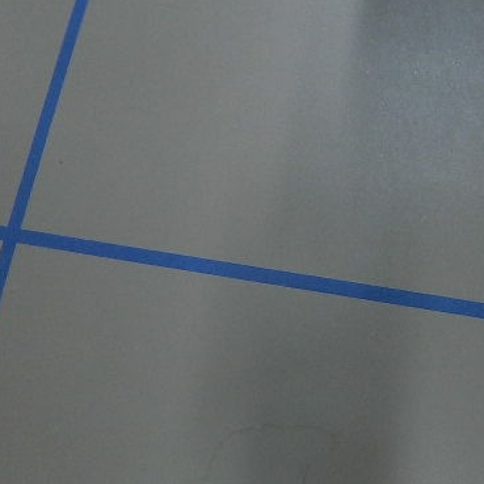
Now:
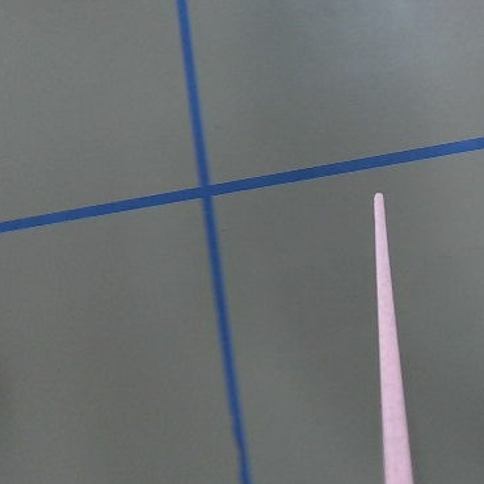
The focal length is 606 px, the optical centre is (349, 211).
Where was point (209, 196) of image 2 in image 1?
[12, 242]
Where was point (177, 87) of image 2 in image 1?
[31, 96]
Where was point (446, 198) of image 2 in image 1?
[300, 348]
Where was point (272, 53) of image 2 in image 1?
[158, 94]
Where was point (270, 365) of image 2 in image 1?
out of view
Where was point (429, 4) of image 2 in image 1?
[363, 101]
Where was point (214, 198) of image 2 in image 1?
[17, 247]
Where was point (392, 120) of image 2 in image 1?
[270, 225]
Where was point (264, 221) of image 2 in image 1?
[66, 297]
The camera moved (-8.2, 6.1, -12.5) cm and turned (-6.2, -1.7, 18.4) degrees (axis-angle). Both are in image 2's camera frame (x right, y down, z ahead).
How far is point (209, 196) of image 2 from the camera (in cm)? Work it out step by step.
In image 1: (12, 242)
Lens distortion: small
With the camera's turn undone = (12, 242) rotated by (6.2, 1.7, -18.4) degrees = (54, 277)
Shift in x = 54 - 209 = -155 px
Pixels from centre = 54 - 349 = -295 px
Depth = (focal length × move right - pixels from centre × move ahead) / shift = (606 × (-8.2) - (-295) × (-12.5)) / (-155) = (-4969.2 - 3687.5) / (-155) = -8656.7 / (-155) = 55.8 cm
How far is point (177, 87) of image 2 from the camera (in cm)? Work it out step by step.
In image 1: (31, 96)
Lens distortion: small
With the camera's turn undone = (31, 96) rotated by (6.2, 1.7, -18.4) degrees = (18, 135)
Shift in x = 18 - 177 = -159 px
Pixels from centre = 18 - 349 = -331 px
Depth = (focal length × move right - pixels from centre × move ahead) / shift = (606 × (-8.2) - (-331) × (-12.5)) / (-159) = (-4969.2 - 4137.5) / (-159) = -9106.7 / (-159) = 57.3 cm
